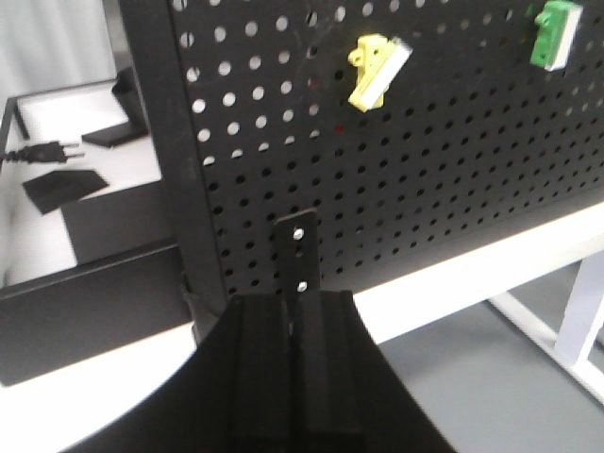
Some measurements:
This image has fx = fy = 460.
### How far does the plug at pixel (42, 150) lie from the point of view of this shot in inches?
17.5

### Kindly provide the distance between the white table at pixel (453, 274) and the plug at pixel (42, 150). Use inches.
15.1

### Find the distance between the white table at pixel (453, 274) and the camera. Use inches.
14.7

